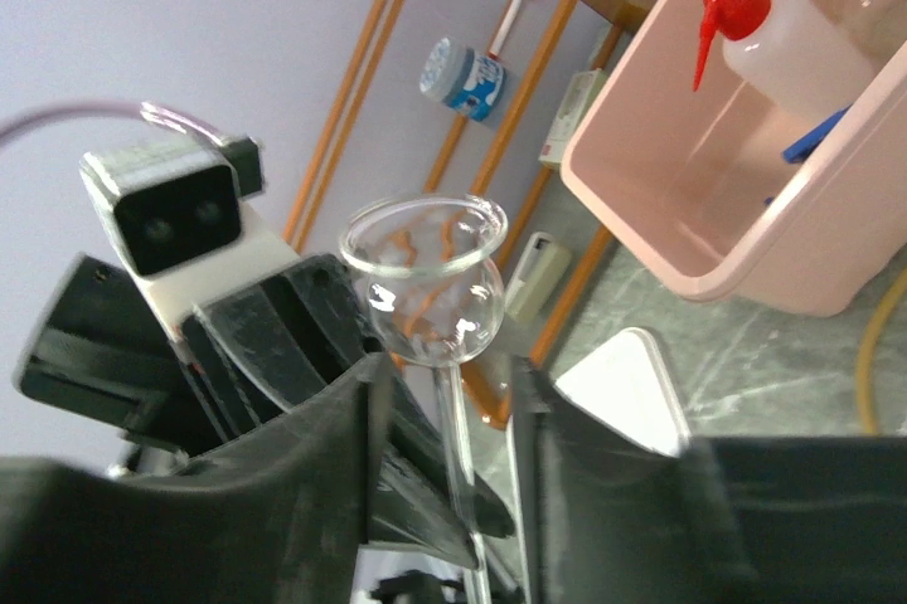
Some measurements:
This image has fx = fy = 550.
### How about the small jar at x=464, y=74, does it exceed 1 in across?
Yes

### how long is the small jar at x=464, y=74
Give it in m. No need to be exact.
About 0.09 m, I think.

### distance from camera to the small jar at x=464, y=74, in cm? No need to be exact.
It's roughly 55 cm from the lens.

